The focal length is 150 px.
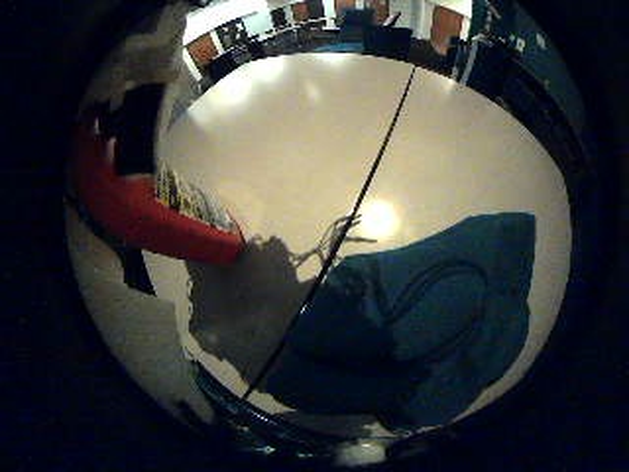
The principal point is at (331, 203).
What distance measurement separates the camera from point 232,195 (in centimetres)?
17.2

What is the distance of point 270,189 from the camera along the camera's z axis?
169 millimetres

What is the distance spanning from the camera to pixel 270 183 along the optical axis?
172 millimetres

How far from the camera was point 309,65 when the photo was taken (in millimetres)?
342

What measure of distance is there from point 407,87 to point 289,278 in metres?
0.401

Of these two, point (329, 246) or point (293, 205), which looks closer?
point (329, 246)

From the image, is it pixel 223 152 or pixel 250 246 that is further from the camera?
pixel 223 152

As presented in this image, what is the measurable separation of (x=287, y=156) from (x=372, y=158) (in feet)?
0.358

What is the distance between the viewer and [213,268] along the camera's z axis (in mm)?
134

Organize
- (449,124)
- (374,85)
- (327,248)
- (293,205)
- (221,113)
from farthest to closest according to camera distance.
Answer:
(221,113)
(374,85)
(449,124)
(293,205)
(327,248)

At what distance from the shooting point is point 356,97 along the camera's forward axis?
233mm

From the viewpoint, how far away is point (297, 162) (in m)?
0.181

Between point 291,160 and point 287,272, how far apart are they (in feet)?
0.435

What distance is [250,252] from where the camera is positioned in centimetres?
13.9

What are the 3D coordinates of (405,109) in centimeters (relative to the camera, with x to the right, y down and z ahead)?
(12.6, -15.6, 21.8)

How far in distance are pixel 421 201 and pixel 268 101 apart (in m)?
0.341

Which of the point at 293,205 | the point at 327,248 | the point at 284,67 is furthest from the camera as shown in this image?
the point at 284,67

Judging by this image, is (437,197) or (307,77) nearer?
(437,197)

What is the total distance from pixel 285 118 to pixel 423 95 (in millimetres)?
283

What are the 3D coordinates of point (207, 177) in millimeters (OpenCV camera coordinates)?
(-209, -34, 194)

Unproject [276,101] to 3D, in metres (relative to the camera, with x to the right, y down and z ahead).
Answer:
(-0.120, -0.202, 0.259)

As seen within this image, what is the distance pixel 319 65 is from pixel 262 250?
0.479 m

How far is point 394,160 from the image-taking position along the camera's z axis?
0.572 ft
